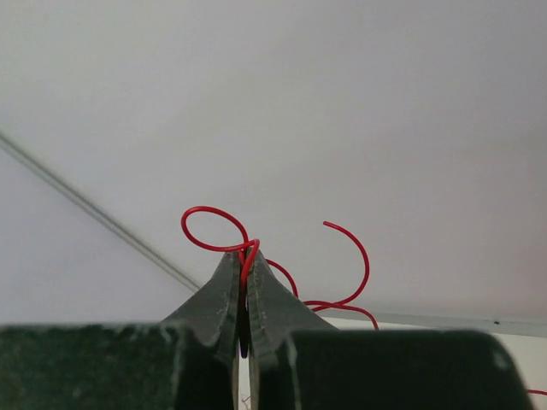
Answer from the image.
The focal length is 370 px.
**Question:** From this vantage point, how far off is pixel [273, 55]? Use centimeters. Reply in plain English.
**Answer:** Relative to the camera, pixel [273, 55] sits at a depth of 38.9 centimeters.

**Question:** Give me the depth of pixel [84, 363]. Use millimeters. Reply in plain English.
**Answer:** The distance between the lens and pixel [84, 363] is 30 millimeters.

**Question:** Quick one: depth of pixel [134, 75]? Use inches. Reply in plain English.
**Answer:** The range from the camera to pixel [134, 75] is 19.9 inches.

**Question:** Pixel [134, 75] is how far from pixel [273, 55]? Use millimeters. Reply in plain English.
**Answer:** Straight-line distance, pixel [273, 55] to pixel [134, 75]: 229 millimeters.

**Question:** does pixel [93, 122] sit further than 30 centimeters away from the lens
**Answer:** Yes

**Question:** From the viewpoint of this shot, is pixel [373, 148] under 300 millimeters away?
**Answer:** No

